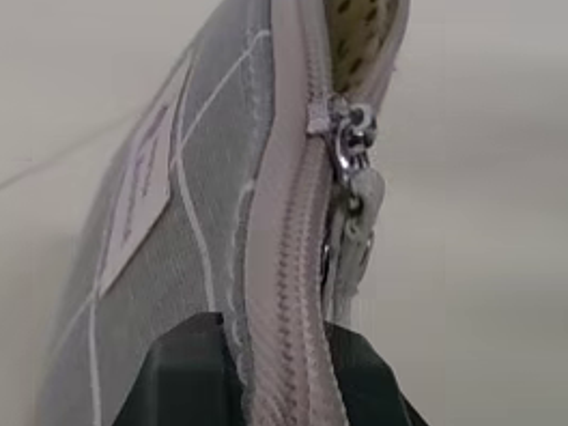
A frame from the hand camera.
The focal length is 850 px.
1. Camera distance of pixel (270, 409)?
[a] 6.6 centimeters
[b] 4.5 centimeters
a
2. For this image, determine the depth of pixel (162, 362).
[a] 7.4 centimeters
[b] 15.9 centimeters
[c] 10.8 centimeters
a
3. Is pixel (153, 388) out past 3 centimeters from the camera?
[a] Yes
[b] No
a
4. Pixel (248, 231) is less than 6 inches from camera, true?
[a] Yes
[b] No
a
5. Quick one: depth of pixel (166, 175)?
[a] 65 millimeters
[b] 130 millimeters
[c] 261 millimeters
b
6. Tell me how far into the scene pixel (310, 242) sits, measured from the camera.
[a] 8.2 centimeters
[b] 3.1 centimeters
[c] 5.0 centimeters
a
